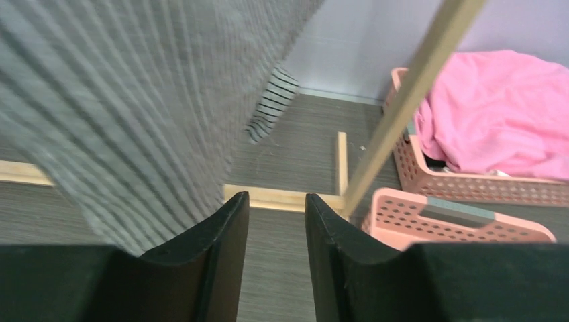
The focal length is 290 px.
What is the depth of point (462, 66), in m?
0.440
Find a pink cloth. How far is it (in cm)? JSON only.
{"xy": [492, 113], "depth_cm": 41.3}
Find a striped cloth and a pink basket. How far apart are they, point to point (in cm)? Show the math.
Striped cloth: pixel (281, 90), depth ≈ 22.7 cm
Pink basket: pixel (475, 188), depth ≈ 39.2 cm
Offset across the image ≈ 27.9 cm
Depth offset = 39.2 - 22.7 = 16.5 cm
Distance = √(offset across the image² + depth offset²) = √(27.9² + 16.5²) = 32.4 cm
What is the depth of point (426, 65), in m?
0.193
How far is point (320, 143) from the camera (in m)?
0.484
